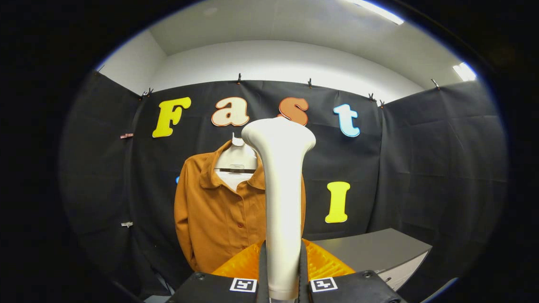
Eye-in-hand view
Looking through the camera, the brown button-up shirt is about forty-three centimetres away.
